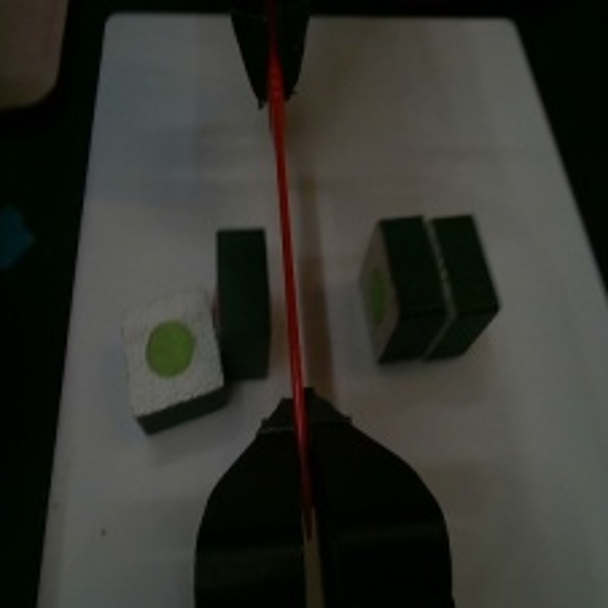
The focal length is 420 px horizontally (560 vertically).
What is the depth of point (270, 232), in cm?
20.6
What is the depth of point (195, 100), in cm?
23.2
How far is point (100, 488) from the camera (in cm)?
16.5
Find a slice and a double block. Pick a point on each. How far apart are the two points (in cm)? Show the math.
Slice: pixel (240, 291), depth ~ 15.4 cm
Double block: pixel (431, 286), depth ~ 16.1 cm
Difference across the image ~ 7.3 cm
Depth difference = 16.1 - 15.4 = 0.7 cm
Total distance = sqrt(difference across the image**2 + depth difference**2) = sqrt(7.3**2 + 0.7**2) = 7.3 cm
